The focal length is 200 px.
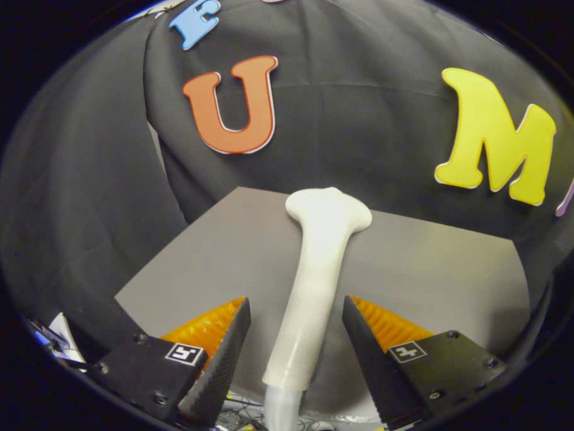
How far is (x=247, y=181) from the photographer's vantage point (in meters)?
0.53

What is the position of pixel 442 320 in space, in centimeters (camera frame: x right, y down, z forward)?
(12.1, 9.4, 10.1)

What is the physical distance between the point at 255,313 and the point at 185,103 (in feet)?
1.88

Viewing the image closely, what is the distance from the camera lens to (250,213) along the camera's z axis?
239 millimetres

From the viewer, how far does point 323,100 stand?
32.5 cm

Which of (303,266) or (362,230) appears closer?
(303,266)

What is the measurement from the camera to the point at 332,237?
16.4 centimetres

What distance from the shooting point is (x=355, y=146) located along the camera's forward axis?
36.9 centimetres

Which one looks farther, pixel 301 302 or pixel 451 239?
pixel 451 239

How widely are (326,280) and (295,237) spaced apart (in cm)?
7.3

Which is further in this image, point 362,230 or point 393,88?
point 393,88

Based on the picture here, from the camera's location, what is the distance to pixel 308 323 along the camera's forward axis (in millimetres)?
108

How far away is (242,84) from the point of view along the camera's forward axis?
1.152ft

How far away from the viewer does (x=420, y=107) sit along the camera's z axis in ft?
0.86

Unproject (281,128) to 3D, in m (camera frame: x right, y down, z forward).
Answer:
(-0.014, -0.212, 0.398)

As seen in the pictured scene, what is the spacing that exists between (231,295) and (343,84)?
0.41m

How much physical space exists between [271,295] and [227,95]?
47.3 cm

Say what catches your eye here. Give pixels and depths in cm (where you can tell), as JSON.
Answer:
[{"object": "grey table", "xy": [431, 268], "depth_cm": 14.8}, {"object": "white garment steamer", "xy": [312, 281], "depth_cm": 13.3}, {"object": "pale hose", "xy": [281, 414]}]
